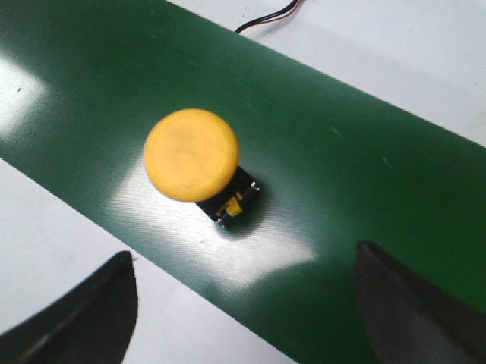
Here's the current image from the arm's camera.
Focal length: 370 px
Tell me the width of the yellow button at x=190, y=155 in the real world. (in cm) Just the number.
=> 3.7
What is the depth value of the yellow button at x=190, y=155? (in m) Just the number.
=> 0.140
